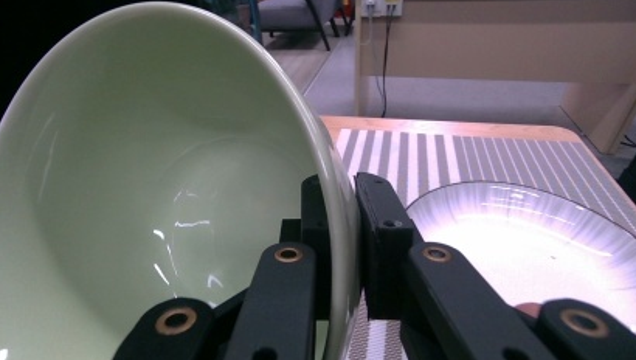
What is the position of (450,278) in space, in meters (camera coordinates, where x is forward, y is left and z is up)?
(0.062, -0.025, -0.018)

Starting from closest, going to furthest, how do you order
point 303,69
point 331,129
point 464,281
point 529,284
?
point 464,281 < point 529,284 < point 331,129 < point 303,69

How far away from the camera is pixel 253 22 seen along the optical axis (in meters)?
1.983

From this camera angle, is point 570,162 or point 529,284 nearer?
point 529,284

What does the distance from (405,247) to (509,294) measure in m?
0.225

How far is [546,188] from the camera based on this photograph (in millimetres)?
352

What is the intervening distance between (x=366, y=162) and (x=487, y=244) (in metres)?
0.170

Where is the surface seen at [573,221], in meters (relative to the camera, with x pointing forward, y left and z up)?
(0.282, -0.214, -0.034)

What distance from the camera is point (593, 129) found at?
1.647 meters

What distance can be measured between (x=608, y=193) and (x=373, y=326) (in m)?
0.289

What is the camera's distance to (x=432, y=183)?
0.368 metres

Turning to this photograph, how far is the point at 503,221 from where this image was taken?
0.301 m

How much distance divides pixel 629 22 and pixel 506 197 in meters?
1.518

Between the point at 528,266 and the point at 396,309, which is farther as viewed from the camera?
the point at 528,266

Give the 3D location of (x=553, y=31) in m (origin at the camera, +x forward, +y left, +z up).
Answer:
(1.341, -0.936, 0.591)

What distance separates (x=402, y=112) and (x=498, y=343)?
2089 mm

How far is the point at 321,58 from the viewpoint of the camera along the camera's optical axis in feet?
9.736

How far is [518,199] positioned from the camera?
0.304m

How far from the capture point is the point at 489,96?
2.135 m

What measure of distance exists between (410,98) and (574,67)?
922 millimetres

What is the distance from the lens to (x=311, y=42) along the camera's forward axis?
3.400 m

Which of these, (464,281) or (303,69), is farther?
(303,69)

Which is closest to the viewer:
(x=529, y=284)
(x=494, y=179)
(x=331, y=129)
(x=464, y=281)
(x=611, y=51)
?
(x=464, y=281)
